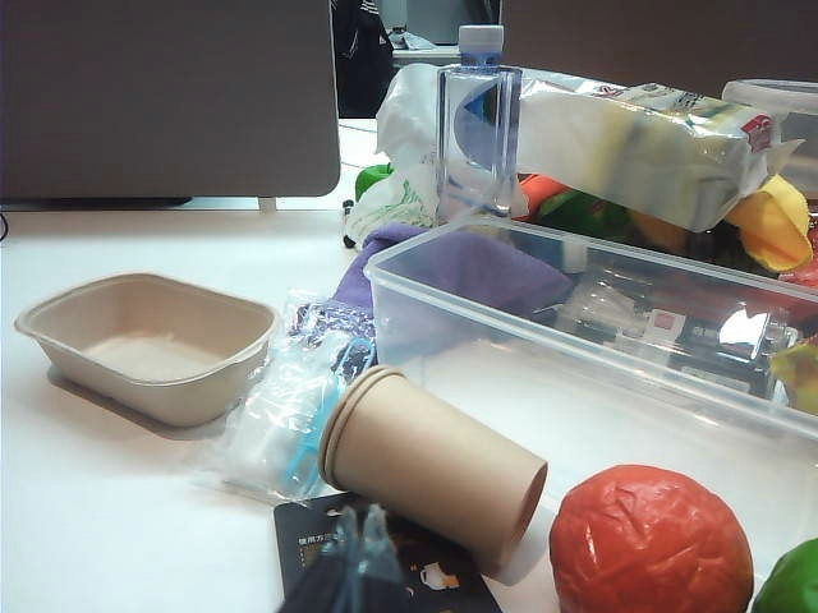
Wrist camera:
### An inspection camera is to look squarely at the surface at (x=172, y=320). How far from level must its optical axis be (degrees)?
20

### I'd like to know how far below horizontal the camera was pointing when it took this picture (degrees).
28

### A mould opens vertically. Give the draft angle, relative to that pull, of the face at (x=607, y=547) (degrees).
54

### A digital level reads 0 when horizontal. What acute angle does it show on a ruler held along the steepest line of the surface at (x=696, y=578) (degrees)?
39

